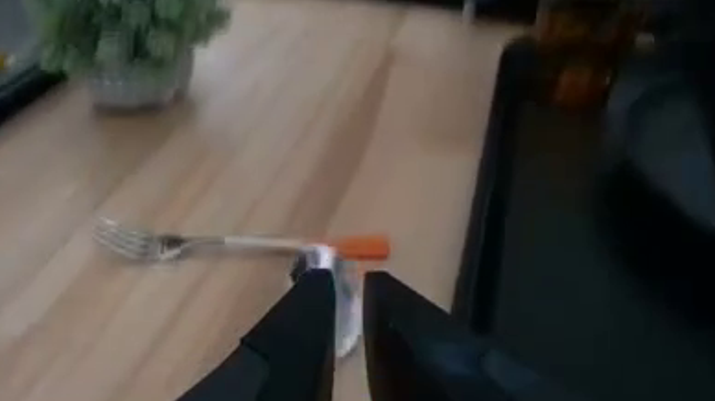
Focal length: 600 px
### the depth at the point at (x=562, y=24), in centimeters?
47.7 cm

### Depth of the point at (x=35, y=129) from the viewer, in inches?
17.3 in

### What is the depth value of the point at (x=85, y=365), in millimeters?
279 mm

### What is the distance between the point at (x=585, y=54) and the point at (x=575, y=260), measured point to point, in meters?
0.200 m

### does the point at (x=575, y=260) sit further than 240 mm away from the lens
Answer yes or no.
Yes

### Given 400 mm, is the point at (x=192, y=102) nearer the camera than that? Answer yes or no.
No

